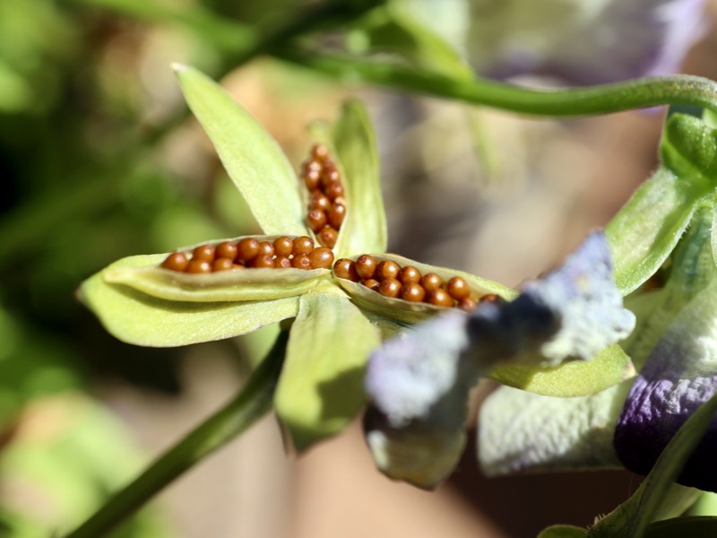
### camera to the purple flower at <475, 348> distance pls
approx. 7.4 cm

